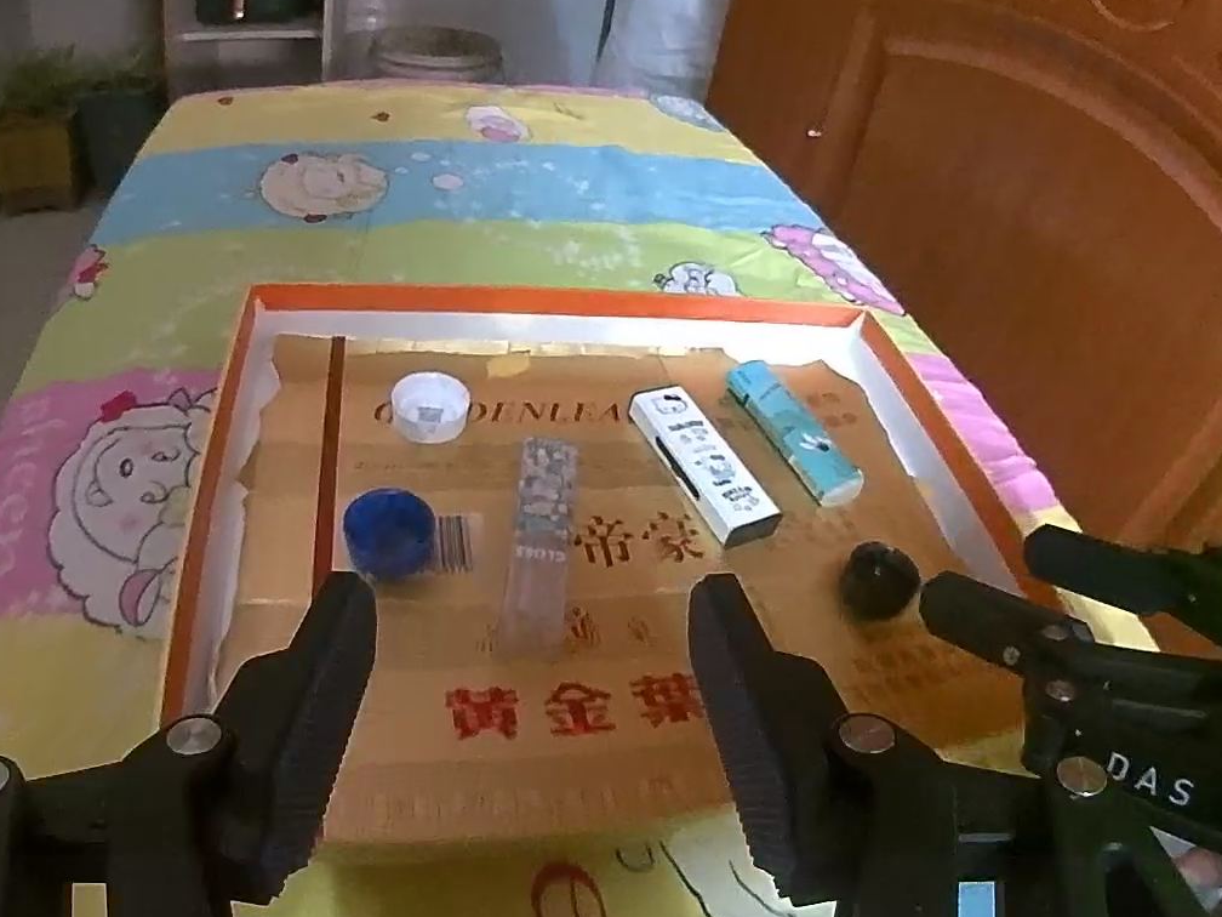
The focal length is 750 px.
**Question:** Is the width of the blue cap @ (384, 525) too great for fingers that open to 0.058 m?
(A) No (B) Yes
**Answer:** A

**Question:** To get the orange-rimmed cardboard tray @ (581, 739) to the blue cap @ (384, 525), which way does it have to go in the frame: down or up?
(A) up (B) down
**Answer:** A

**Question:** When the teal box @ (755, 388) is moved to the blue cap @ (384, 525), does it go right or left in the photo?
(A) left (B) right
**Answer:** A

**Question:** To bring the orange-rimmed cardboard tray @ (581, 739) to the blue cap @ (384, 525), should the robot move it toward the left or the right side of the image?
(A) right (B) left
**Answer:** B

